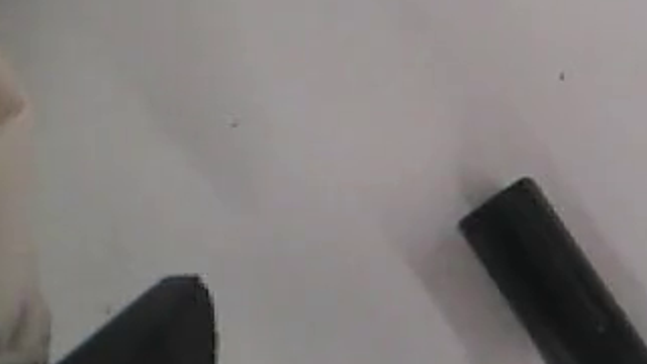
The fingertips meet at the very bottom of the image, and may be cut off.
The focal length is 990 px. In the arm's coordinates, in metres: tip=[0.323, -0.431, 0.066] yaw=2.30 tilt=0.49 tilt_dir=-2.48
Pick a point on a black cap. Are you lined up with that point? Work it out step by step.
Black cap: at (599, 358)
Spot straight below the gripper: (461, 306)
Gap right in the image: about 0.021 m
Gap up in the image: about -0.007 m
Image right, in the arm's axes = (cos(yaw), sin(yaw)) = (cos(2.30), sin(2.30)) = (-0.666, 0.746)
Image up, in the arm's axes = (-sin(yaw), cos(yaw)) = (-0.746, -0.666)
Move = gap right * image right + gap up * image up = 0.021 * (-0.666, 0.746) + (-0.007) * (-0.746, -0.666) = (-0.009, 0.020) m
Goal = tip + move = (0.323, -0.431) + (-0.009, 0.020) = (0.314, -0.411) m
Distance to move = sqrt((-0.009)^2 + 0.020^2) = 0.022 m
Lined up (within 0.02 m)? 0.022 >= 0.02, so no
